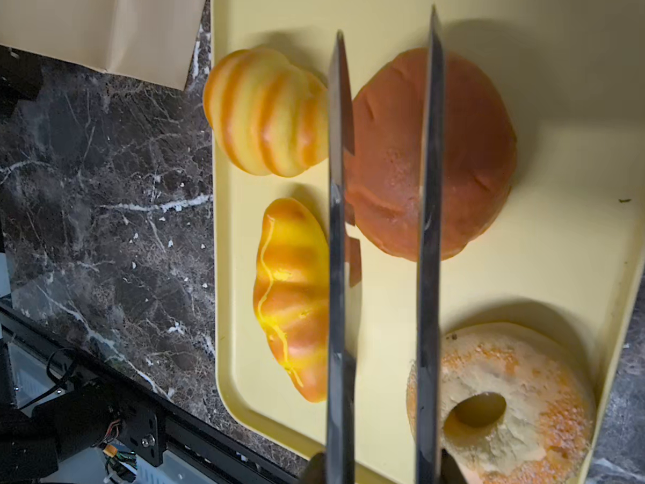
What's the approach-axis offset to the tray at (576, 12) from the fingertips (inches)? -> approximately 5.2 inches
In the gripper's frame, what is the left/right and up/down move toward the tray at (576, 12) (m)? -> right by 0.089 meters, then up by 0.109 meters
